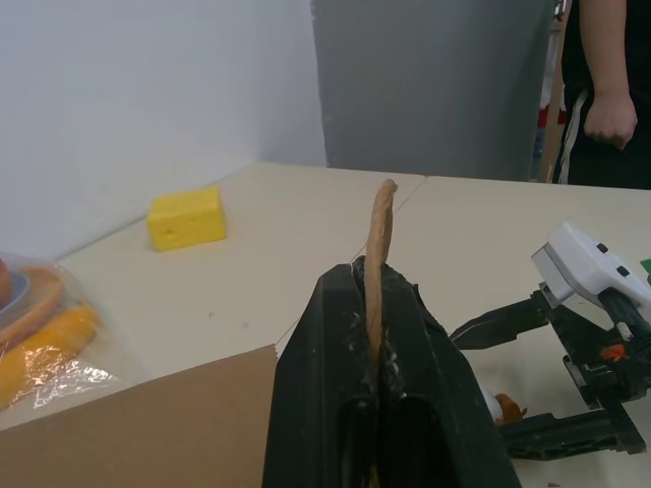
Nearer to camera: the spot at pixel x=585, y=89, or the spot at pixel x=501, y=413?
[1] the spot at pixel x=501, y=413 [2] the spot at pixel x=585, y=89
Answer: [1]
Does the spot at pixel x=340, y=341 appear closer to the camera than the spot at pixel x=496, y=319 in this picture?
[1] No [2] Yes
Answer: [2]
How far off is the spot at pixel x=146, y=253 from whoever took this picture?
[1] 54.5 cm [2] 228.1 cm [3] 111.5 cm
Answer: [1]
Estimate how far from the lens the spot at pixel x=307, y=26 is.
[1] 48.7 cm [2] 86.9 cm
Answer: [2]
From the camera, how far is the spot at pixel x=120, y=346?
[1] 37.4 cm [2] 7.8 cm [3] 17.1 cm
Answer: [1]
